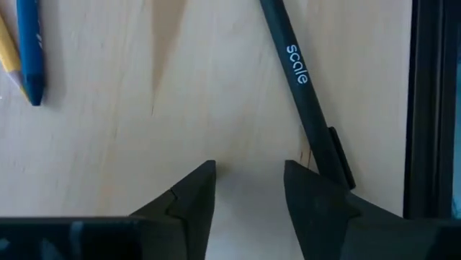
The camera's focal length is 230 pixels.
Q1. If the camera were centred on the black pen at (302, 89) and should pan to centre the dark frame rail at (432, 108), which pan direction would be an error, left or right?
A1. left

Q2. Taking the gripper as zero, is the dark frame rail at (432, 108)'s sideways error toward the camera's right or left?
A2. right

